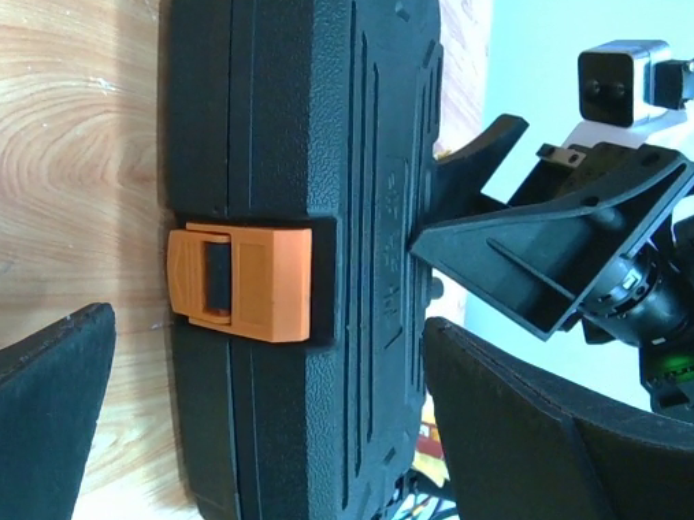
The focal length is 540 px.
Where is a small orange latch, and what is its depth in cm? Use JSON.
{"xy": [270, 259], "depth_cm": 16.9}
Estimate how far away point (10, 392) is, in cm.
9.1
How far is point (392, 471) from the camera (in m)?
0.248
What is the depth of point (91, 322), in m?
0.132
